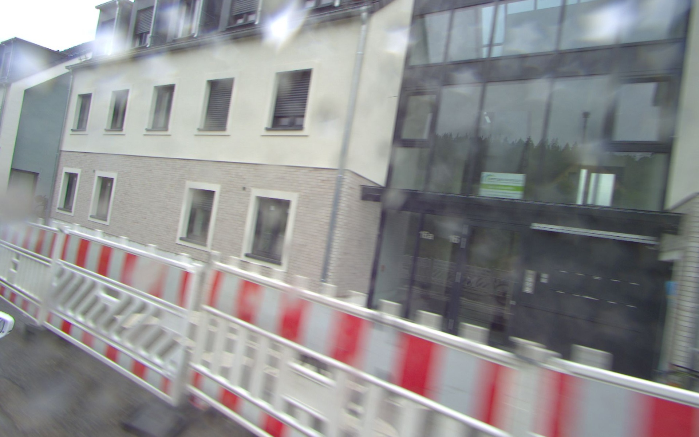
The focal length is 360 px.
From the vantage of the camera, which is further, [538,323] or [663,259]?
[538,323]

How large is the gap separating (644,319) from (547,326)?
1453mm

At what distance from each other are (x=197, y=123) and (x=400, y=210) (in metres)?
5.95

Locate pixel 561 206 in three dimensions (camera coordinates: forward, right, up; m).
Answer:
(5.76, 3.38, 0.34)

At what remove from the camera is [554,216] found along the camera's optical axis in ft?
22.2

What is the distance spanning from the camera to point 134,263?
32.0 feet

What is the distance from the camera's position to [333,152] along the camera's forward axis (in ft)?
24.2

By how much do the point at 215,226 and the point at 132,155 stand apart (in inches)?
184

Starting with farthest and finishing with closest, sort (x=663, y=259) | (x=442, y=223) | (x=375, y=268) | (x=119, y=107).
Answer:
(x=119, y=107), (x=442, y=223), (x=375, y=268), (x=663, y=259)

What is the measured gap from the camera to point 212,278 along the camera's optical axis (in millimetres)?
8826

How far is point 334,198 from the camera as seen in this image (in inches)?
284

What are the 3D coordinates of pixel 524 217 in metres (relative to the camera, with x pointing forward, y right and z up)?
(7.04, 3.39, 0.21)

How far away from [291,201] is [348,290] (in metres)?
2.20

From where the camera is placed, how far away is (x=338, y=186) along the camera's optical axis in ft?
23.3

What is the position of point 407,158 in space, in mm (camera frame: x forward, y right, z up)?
(9664, 1506, 1806)

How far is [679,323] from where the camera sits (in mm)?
4623

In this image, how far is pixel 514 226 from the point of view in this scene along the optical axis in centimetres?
711

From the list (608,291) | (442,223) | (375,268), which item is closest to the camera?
(608,291)

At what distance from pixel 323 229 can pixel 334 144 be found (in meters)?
1.71

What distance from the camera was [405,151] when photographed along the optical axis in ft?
31.3

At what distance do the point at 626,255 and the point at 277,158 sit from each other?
274 inches

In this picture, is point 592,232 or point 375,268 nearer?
point 592,232

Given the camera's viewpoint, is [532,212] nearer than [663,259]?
No
